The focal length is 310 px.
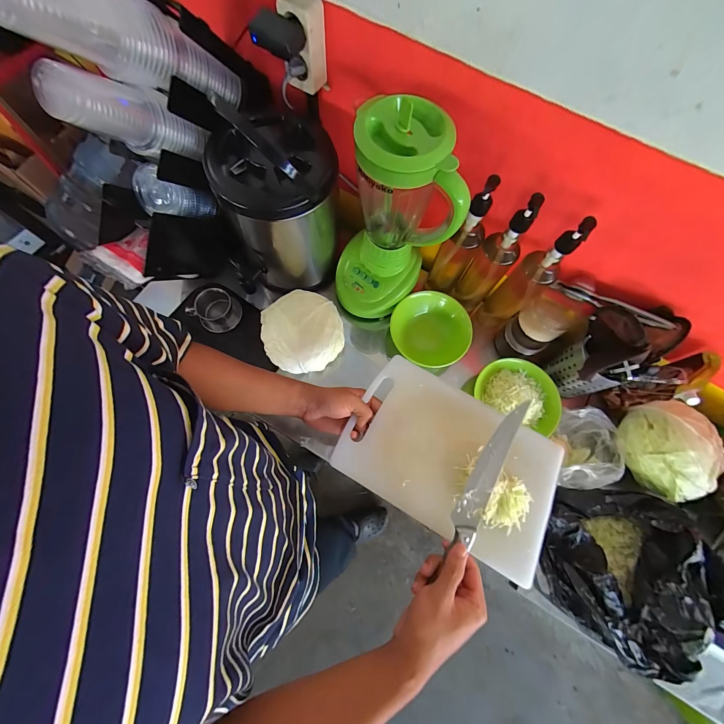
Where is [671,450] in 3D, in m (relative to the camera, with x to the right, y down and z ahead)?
(0.551, 0.158, 0.559)

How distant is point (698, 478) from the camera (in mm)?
553

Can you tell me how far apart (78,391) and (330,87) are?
0.59m

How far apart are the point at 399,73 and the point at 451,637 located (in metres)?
0.79

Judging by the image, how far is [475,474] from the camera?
0.40m

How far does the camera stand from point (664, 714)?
1.13 m

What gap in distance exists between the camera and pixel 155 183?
551mm

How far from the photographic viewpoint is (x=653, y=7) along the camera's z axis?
0.981 ft

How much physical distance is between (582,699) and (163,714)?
1659mm

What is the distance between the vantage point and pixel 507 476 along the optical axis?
17.96 inches

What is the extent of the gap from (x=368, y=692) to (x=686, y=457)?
63.5 centimetres

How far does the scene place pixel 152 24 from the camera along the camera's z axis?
403 millimetres

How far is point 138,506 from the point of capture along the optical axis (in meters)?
0.21

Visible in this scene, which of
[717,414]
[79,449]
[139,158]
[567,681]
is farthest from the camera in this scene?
[567,681]

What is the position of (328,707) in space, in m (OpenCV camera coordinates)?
(-0.034, 0.355, 0.322)

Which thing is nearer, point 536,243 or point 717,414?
point 536,243

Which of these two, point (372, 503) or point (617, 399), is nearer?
point (617, 399)

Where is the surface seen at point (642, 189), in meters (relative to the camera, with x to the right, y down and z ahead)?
(0.378, -0.232, 0.423)

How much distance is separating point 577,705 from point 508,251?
1.61 metres

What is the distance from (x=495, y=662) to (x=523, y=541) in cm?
117.9

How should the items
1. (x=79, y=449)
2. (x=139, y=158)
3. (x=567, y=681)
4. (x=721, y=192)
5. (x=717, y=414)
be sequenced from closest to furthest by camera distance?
(x=79, y=449) < (x=721, y=192) < (x=139, y=158) < (x=717, y=414) < (x=567, y=681)

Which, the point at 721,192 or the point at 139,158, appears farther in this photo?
the point at 139,158

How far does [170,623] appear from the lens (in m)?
0.20
